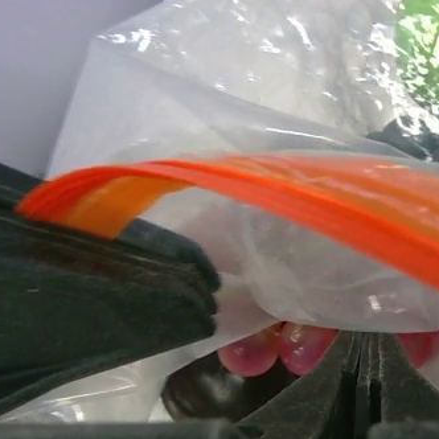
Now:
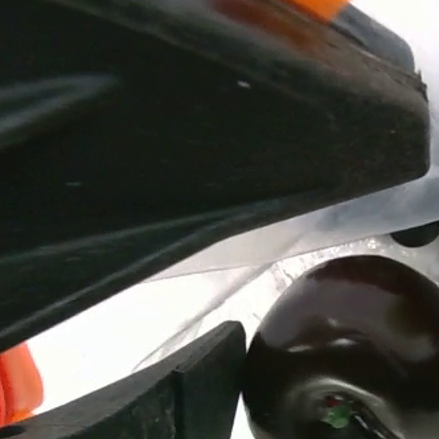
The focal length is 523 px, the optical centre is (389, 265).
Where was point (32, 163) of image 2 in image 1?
moved
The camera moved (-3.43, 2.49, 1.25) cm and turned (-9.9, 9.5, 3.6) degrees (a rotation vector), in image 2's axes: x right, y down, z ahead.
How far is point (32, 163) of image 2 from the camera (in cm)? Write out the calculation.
Match in image 1: it moved, so can't triangulate
Estimated depth ≈ 4.9 cm
